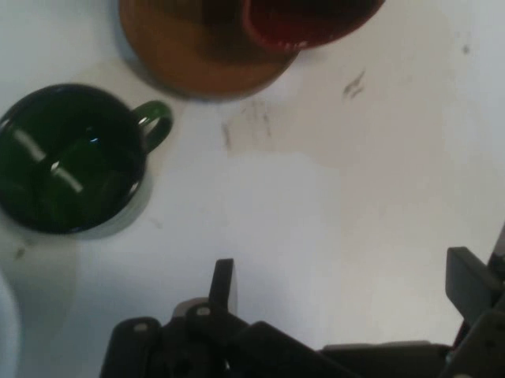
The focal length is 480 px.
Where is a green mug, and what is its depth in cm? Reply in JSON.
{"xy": [72, 158], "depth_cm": 32.9}
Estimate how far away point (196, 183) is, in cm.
34.2
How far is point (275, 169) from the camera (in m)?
0.35
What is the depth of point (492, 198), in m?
0.36
